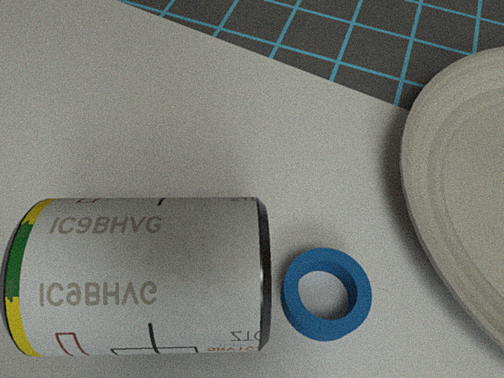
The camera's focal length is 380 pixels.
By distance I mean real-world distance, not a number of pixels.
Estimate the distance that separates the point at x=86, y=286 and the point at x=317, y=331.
11.4 centimetres
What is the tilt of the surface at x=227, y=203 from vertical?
50°
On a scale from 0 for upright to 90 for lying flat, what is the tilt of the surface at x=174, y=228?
77°
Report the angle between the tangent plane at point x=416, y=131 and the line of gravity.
55°
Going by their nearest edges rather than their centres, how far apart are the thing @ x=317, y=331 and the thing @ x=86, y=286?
1.1 centimetres
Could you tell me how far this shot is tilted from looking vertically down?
29°
